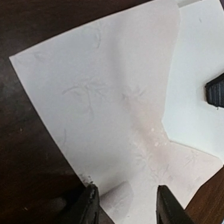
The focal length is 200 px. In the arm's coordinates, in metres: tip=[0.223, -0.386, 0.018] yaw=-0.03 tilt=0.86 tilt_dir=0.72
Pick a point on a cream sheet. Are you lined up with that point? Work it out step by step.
Cream sheet: pixel (203, 97)
Where the gripper would land if lowered straight down: (112, 187)
Gap right in the image ≈ 0.070 m
Gap up in the image ≈ 0.054 m
Image right, in the arm's axes = (cos(yaw), sin(yaw)) = (cos(-0.03), sin(-0.03)) = (1.000, -0.030)
Image up, in the arm's axes = (-sin(yaw), cos(yaw)) = (0.030, 1.000)
Move = gap right × image right + gap up × image up = 0.070 × (1.000, -0.030) + 0.054 × (0.030, 1.000) = (0.072, 0.052) m
New position = tip + move = (0.223, -0.386) + (0.072, 0.052) = (0.295, -0.334) m
Length of the move = √(0.072² + 0.052²) = 0.089 m
Lined up (within 0.02 m)? 0.089 ≥ 0.02, so no
